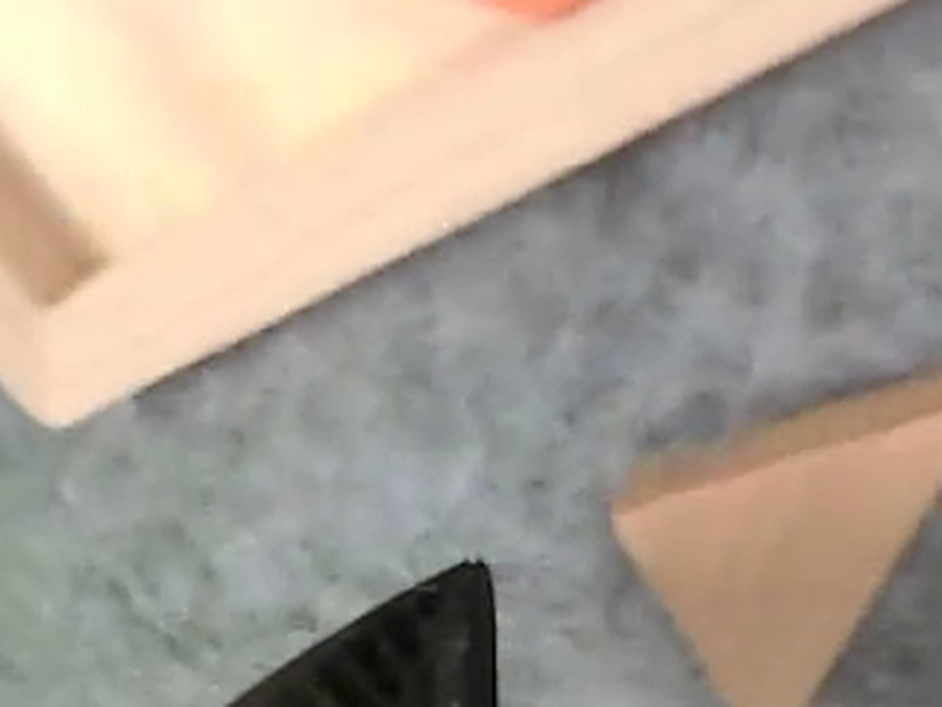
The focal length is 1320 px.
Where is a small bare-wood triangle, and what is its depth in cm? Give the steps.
Pixel: (805, 541)
Endpoints: (708, 445), (894, 568)
Span in the image = sqrt((894 - 708)**2 + (568 - 445)**2) = 223 px
Physical span ~ 2.0 cm
Distance from the camera = focal length * physical span / span in the image = 1320 * 2.0 / 223 = 11.8 cm
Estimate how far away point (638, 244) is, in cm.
11.5
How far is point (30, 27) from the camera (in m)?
0.112
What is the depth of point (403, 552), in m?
0.139
